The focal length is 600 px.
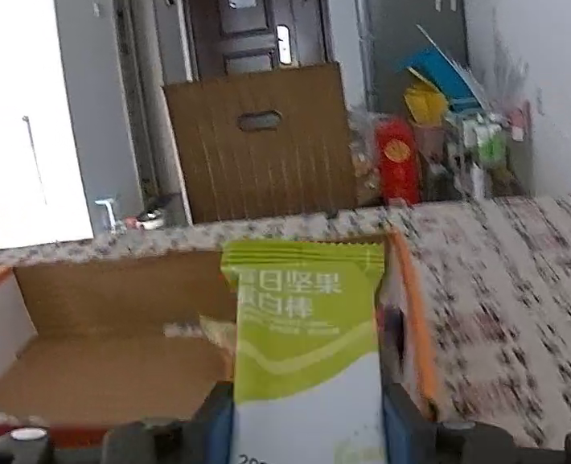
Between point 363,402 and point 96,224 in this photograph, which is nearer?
point 363,402

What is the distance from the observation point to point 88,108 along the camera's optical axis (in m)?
3.009

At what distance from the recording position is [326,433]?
12.2 centimetres

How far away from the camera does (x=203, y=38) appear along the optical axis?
4.705 m

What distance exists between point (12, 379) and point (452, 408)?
328mm

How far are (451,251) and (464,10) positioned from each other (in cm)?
266.3

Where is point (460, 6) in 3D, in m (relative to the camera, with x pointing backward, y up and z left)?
(-2.863, 1.175, -0.895)

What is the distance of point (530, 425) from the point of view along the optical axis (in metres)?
0.303

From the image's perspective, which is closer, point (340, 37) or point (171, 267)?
point (171, 267)

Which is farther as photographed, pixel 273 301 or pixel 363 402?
pixel 273 301

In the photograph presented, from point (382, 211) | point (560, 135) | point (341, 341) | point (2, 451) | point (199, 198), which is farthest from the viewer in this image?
point (560, 135)

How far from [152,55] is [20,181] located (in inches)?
61.17

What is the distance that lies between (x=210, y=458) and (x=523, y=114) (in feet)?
6.973

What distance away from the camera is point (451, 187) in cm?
216.7

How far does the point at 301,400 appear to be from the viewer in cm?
13.1

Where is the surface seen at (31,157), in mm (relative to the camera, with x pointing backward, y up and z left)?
(-2832, 385, 1284)

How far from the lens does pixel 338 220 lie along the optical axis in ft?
2.346

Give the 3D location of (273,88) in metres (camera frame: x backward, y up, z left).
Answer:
(-1.291, 0.314, 0.029)

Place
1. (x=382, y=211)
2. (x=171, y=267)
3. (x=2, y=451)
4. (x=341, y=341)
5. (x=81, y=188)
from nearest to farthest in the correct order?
(x=2, y=451), (x=341, y=341), (x=171, y=267), (x=382, y=211), (x=81, y=188)

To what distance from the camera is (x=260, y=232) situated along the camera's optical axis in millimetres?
712

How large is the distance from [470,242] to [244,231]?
0.888 feet

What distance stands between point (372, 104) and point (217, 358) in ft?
9.218

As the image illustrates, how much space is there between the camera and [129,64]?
367.8 centimetres
